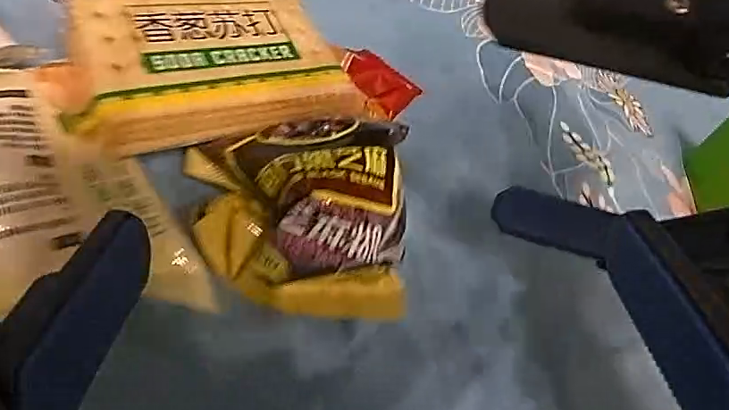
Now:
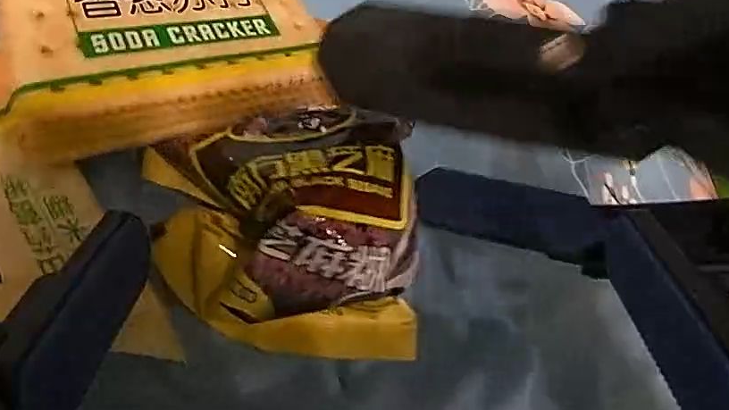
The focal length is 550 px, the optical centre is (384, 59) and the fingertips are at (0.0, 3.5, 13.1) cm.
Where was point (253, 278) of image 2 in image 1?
[275, 249]
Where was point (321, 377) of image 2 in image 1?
[328, 344]
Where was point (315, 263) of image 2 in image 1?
[323, 237]
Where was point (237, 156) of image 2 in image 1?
[264, 155]
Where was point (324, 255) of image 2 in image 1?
[330, 232]
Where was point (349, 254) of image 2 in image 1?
[349, 231]
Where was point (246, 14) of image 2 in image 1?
[273, 41]
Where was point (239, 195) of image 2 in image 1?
[265, 184]
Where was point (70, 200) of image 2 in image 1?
[135, 185]
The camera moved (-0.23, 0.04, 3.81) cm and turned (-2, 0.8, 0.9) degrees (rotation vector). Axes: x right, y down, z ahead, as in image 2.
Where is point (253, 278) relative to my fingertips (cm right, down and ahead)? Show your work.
In image 1: (275, 249)
Lens distortion: too large to triangulate
Depth by eye ≈ 11.4 cm
Right of the camera ≈ -2.9 cm
Down from the camera ≈ 4.9 cm
From the fingertips = (right, down, depth) - fingertips = (-2.9, 4.9, 11.4) - (0.0, 3.5, 13.1) = (-2.9, 1.4, -1.7) cm
Would the fingertips close on that exact spot? maybe
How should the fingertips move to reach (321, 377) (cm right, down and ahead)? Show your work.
In image 1: (328, 344)
Lens distortion: too large to triangulate
Depth by eye ≈ 12.2 cm
Right of the camera ≈ -1.6 cm
Down from the camera ≈ 8.1 cm
From the fingertips = (right, down, depth) - fingertips = (-1.6, 8.1, 12.2) - (0.0, 3.5, 13.1) = (-1.6, 4.6, -0.9) cm
Would the fingertips close on that exact spot? no
